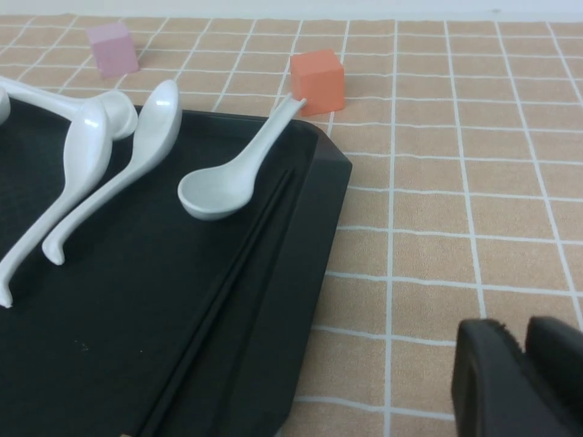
[request] Could you estimate how far the orange cube is from the camera? A rough figure will do.
[reply] 419 mm.
[request] Locate a brown tablecloth with one point.
[reply] <498, 200>
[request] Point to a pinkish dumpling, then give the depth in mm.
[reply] I don't see any pinkish dumpling in this image.
[request] Give the pixel coordinates of a black tray.
[reply] <310, 243>
[request] Where in the image do you see a pink cube, and how far from the camera (in mm)?
[reply] <111, 49>, 494 mm
